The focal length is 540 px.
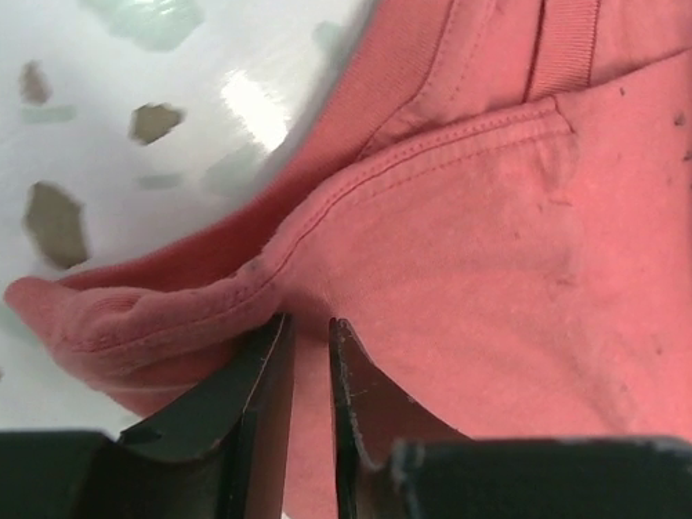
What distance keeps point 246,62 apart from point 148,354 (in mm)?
77

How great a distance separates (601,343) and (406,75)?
0.428 feet

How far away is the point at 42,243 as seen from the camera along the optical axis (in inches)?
4.84

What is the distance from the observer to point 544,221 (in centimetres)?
17.7

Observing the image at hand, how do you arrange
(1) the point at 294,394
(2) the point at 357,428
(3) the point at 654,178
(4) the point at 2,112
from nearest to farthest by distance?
(2) the point at 357,428
(4) the point at 2,112
(1) the point at 294,394
(3) the point at 654,178

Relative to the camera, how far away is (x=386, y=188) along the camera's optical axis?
0.152 m

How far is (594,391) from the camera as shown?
212 millimetres

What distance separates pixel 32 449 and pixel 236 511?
1.56 inches

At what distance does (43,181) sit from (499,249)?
130 mm

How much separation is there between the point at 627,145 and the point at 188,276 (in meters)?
0.149

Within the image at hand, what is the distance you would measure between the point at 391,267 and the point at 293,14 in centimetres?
7.5

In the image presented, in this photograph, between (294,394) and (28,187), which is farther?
(294,394)

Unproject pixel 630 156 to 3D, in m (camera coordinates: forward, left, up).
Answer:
(0.183, -0.098, 0.035)

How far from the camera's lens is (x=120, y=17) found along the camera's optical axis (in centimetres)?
11.4

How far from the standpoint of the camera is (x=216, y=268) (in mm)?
141

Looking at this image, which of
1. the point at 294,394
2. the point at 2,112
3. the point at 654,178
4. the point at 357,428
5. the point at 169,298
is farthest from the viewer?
the point at 654,178

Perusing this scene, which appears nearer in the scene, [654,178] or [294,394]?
[294,394]

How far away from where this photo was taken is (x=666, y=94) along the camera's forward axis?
0.593ft

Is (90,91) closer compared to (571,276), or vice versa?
(90,91)

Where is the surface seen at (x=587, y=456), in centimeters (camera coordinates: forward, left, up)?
(3.4, -1.5, -1.2)

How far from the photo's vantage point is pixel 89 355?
0.130 m

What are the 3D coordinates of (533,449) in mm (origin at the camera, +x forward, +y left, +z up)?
(34, -12, -12)

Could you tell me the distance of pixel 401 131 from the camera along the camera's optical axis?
5.86 inches
